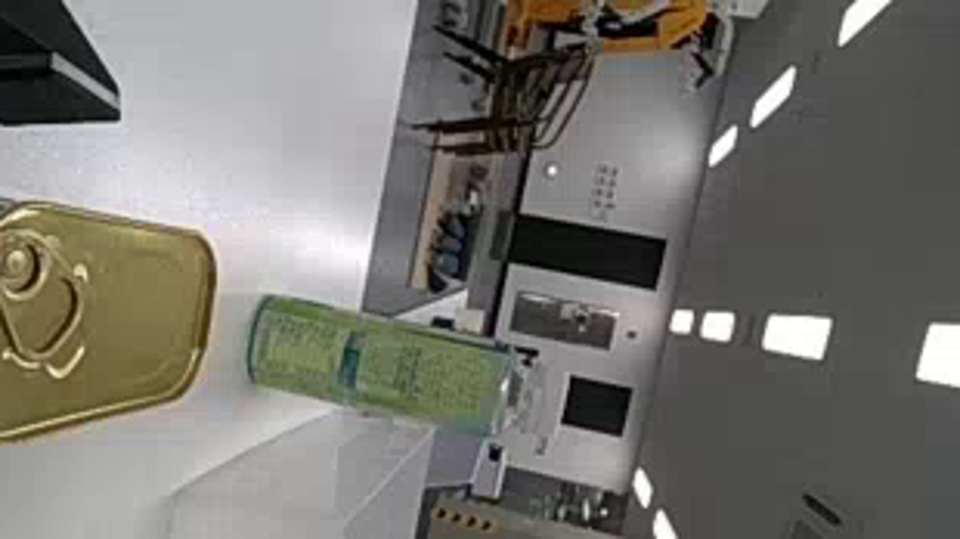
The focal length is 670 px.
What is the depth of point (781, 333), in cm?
539.9
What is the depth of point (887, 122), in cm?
433.2
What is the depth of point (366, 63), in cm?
50.3
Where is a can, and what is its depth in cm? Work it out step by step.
Location: (48, 298)
Opposite edges: (20, 436), (52, 206)
Size in the image = √((52 - 20)² + (436 - 206)²) = 232 px
True size ≈ 5.4 cm
Depth = focal length × true size / size in the image = 670 × 5.4 / 232 = 15.6 cm
